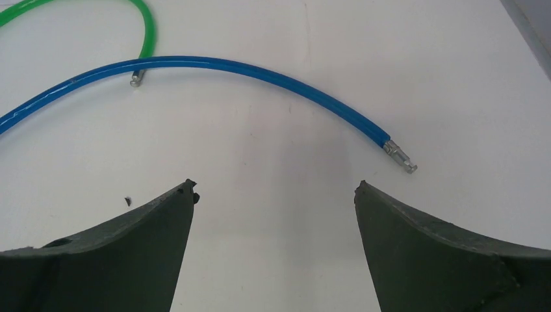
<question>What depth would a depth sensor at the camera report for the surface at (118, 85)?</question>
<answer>33.3 centimeters.</answer>
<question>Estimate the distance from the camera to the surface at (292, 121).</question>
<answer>27.6 centimeters.</answer>
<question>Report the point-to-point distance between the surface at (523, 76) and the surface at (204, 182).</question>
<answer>32.2 centimeters.</answer>
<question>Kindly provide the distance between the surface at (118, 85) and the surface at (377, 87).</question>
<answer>29.6 centimeters.</answer>
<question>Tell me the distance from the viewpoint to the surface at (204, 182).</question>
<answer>25.5 centimeters.</answer>
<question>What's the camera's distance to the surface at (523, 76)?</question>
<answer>26.9 centimeters.</answer>
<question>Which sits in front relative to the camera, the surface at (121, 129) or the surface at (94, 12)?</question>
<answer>The surface at (121, 129).</answer>
